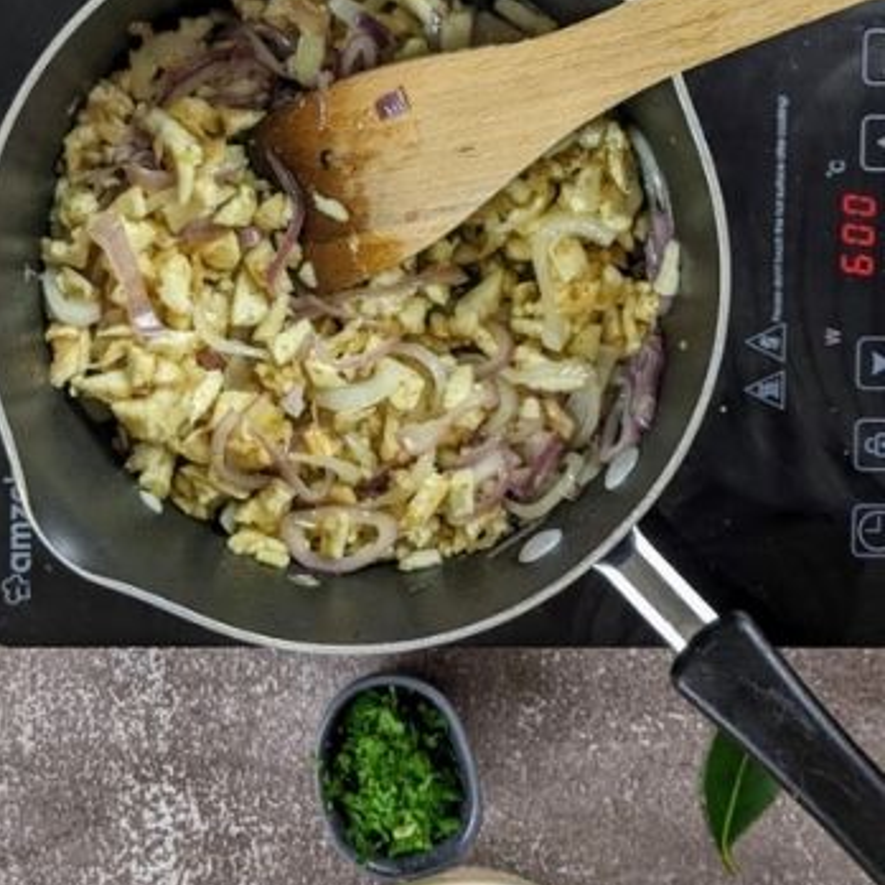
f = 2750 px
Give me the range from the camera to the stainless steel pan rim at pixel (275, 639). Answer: approx. 82.2 cm
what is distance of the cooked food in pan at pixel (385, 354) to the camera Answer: approx. 85.2 cm
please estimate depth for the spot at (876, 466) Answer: approx. 87.5 cm
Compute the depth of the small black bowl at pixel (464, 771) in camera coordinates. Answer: approx. 94.2 cm
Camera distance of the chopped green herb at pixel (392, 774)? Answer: approx. 94.7 cm
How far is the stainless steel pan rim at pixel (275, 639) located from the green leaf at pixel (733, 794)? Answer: approx. 21.5 cm
